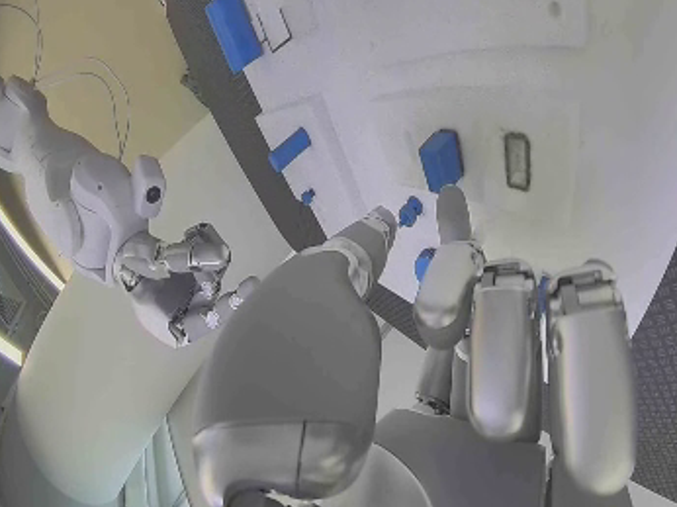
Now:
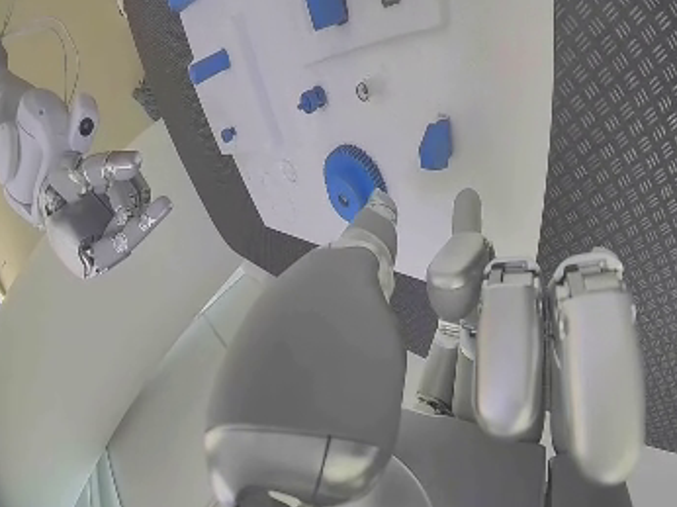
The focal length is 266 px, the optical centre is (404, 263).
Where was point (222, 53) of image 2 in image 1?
[300, 133]
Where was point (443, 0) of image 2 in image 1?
[573, 206]
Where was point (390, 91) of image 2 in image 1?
[499, 242]
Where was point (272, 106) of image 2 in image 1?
[359, 190]
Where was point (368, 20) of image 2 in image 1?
[487, 188]
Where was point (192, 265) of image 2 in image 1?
[251, 253]
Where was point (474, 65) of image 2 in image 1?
[588, 261]
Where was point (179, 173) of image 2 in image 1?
[236, 166]
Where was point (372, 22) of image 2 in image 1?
[492, 192]
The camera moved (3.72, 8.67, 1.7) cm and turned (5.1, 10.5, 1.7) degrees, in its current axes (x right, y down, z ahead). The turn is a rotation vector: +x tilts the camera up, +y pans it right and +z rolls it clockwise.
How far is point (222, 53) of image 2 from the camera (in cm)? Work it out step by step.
In image 1: (300, 133)
Lens distortion: too large to triangulate
Depth by eye ≈ 17.9 cm
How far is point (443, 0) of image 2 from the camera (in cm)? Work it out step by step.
In image 1: (573, 206)
Lens distortion: too large to triangulate
Depth by eye ≈ 10.2 cm
